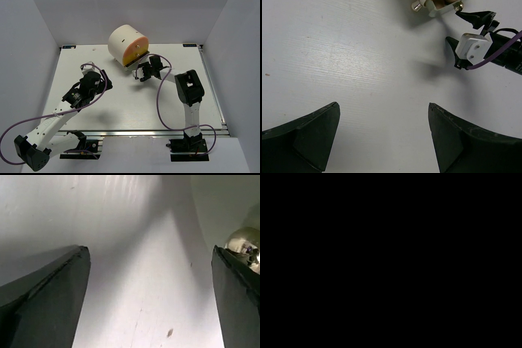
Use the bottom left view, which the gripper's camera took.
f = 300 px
In this picture, the gold knob near (250, 248) is left of the gripper or right?
(A) left
(B) right
B

